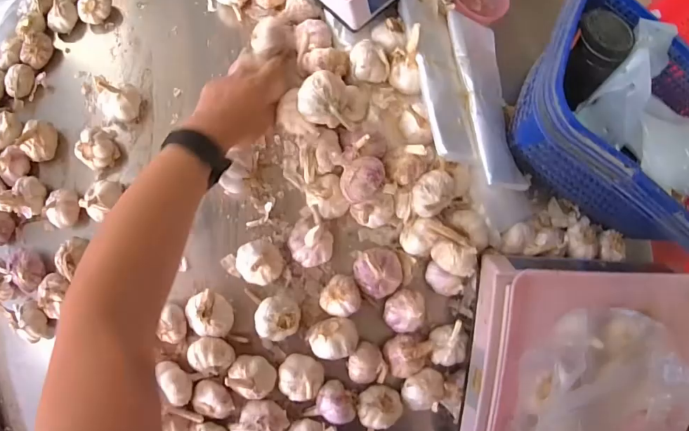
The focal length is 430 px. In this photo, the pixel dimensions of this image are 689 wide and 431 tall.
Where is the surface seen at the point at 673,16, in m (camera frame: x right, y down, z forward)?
(0.776, -0.441, 0.711)

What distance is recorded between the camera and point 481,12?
583mm

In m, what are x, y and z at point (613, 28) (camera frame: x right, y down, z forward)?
(0.295, -0.195, 0.371)

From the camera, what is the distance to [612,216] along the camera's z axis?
495 millimetres

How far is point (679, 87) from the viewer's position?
0.461 meters

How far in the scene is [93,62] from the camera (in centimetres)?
50.9

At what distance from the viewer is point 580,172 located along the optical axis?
1.471ft

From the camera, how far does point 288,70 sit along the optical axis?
51.7 cm

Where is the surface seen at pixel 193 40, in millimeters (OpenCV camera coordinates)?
(-208, -235, 530)

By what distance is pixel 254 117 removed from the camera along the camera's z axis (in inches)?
17.79

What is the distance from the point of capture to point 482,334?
17.85 inches

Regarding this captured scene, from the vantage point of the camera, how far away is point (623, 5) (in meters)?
0.411

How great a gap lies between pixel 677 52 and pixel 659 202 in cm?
23.6
